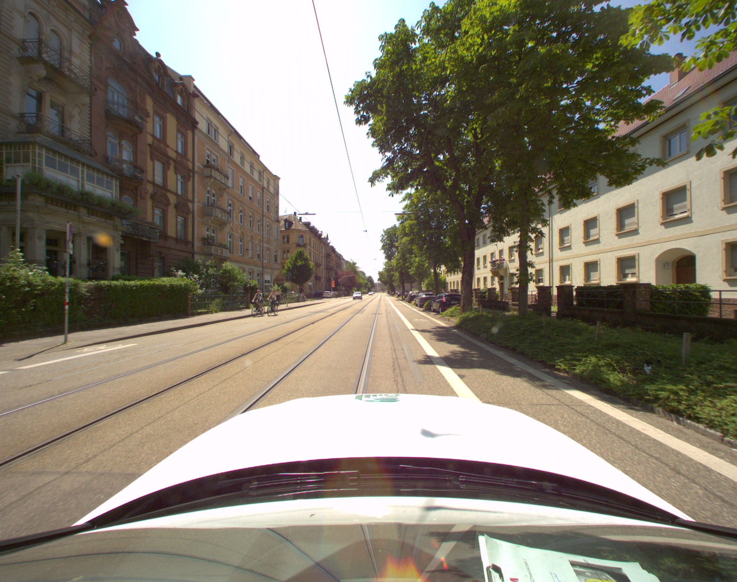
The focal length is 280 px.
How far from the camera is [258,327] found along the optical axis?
11.8 m

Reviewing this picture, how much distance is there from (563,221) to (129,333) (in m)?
27.8

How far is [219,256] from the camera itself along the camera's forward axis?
27.9 m

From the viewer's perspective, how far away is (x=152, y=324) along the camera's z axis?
12.3 metres

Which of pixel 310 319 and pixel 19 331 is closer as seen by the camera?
pixel 19 331

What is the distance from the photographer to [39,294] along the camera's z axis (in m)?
9.34

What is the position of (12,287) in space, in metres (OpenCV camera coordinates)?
(-11.09, -0.07, 8.47)

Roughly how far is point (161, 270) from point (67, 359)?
19.2 metres

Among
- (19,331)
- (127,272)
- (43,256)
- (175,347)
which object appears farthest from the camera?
(127,272)

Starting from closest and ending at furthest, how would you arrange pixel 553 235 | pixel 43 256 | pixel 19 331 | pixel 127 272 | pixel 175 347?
pixel 175 347 → pixel 19 331 → pixel 43 256 → pixel 127 272 → pixel 553 235

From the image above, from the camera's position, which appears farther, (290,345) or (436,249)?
(436,249)

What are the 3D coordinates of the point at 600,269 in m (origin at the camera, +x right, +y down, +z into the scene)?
(15.12, -1.29, 18.35)

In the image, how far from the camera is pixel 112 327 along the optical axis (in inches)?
437

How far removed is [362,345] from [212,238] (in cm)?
2508

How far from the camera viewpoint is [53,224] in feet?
42.8

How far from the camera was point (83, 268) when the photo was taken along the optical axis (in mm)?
14302

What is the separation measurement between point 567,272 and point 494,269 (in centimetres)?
1174

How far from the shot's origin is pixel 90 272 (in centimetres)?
1613

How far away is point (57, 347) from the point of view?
7644 millimetres

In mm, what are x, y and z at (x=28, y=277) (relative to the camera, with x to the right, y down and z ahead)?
(-11005, -378, 8787)

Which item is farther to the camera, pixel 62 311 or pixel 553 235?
pixel 553 235

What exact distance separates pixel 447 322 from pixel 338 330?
599 cm

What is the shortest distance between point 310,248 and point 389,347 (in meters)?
62.0
